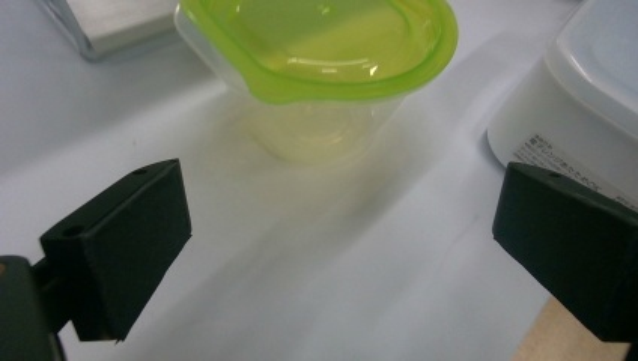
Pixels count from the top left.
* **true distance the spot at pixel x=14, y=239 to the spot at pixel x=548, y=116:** 22.8 centimetres
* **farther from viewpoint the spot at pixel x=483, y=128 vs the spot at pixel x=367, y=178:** the spot at pixel x=483, y=128
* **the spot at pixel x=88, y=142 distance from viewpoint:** 15.1 centimetres
